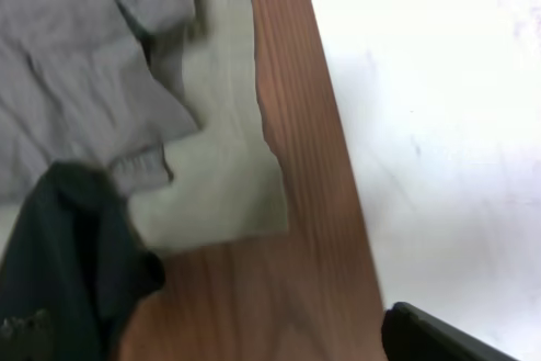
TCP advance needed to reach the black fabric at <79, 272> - 7.5 cm
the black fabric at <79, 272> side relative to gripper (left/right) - Left
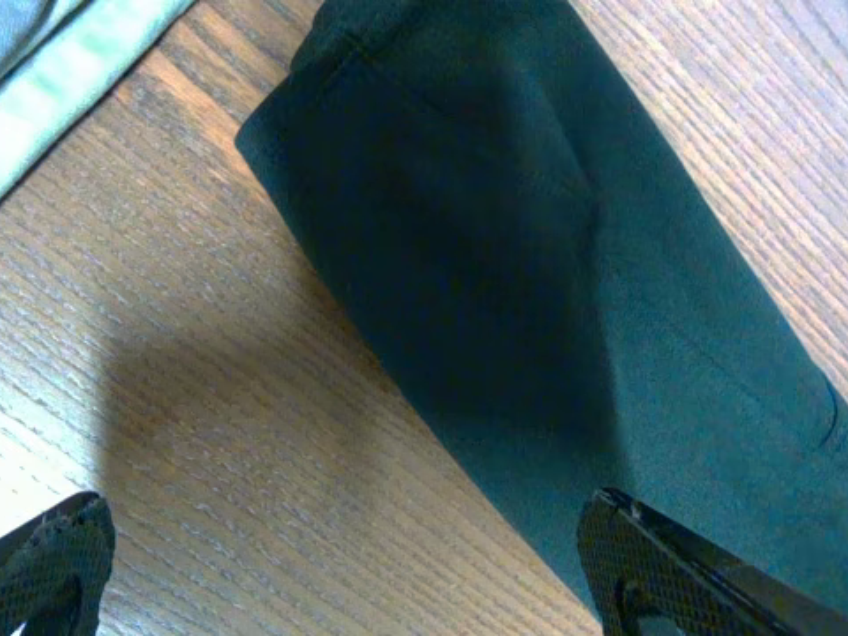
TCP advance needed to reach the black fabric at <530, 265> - 9.3 cm
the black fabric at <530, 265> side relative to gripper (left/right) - Right
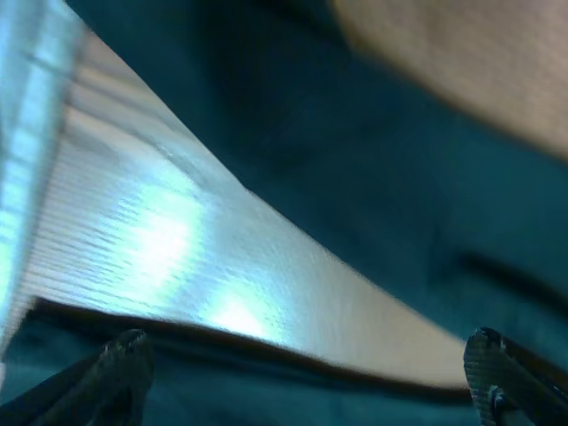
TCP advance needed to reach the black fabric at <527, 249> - 12.6 cm
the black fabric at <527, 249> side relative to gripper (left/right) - Right
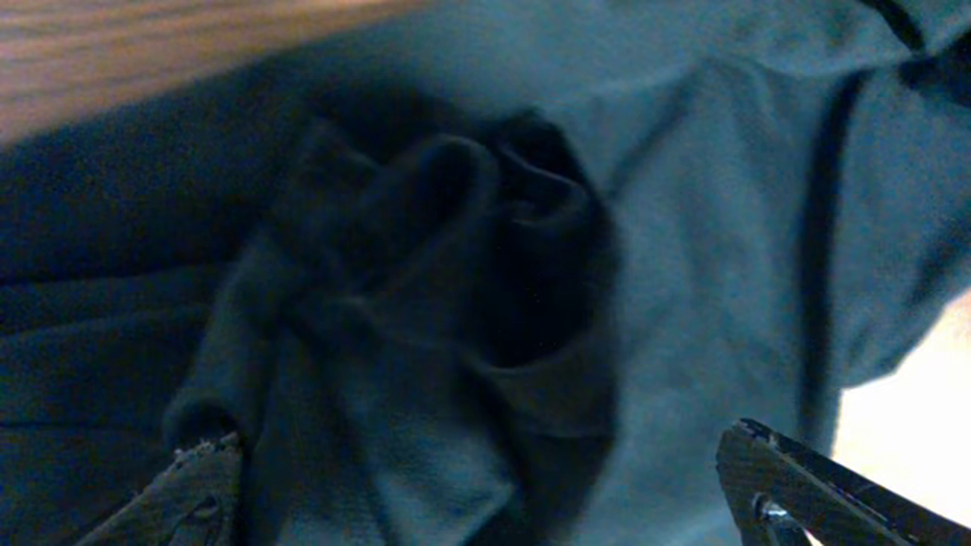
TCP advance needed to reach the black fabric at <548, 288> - 6.2 cm
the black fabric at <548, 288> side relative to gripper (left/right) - Right
